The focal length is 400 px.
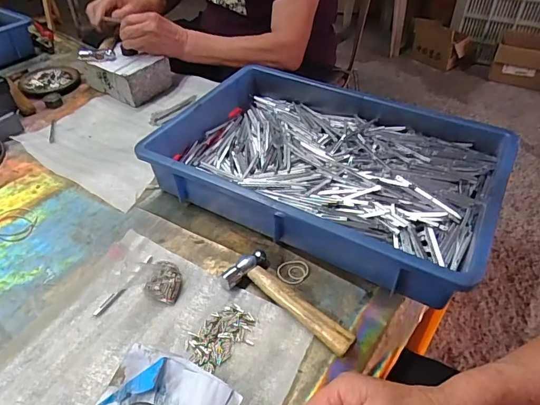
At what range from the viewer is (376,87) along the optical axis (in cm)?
166.5

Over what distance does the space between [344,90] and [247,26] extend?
15.42 inches

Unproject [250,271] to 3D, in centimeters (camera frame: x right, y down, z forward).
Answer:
(-2.2, 7.8, 45.7)

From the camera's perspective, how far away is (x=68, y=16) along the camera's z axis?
211.2cm

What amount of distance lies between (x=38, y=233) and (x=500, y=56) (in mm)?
1701

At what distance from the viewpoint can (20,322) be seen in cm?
42.7

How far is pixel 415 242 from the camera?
446mm

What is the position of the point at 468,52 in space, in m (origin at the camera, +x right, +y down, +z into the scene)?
(0.826, -0.624, 1.677)

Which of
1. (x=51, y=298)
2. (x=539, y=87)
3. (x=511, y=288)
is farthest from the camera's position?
(x=539, y=87)

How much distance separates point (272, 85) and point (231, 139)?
0.122 m

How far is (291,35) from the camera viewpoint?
2.521ft

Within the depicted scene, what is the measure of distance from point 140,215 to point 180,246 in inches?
3.20

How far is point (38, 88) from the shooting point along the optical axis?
0.746 metres

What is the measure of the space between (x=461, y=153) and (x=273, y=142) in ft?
0.851

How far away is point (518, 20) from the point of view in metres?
1.539

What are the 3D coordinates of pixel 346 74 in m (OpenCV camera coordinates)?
(0.198, -0.334, 1.050)

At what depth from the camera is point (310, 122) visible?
627 mm

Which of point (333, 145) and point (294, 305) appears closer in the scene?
point (294, 305)

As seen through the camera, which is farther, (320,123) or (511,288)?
(511,288)

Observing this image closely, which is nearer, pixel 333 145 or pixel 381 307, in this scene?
pixel 381 307

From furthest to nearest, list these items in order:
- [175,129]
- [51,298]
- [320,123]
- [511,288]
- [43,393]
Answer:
1. [511,288]
2. [320,123]
3. [175,129]
4. [51,298]
5. [43,393]

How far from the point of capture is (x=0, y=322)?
426mm

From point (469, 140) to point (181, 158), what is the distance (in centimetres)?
40.4
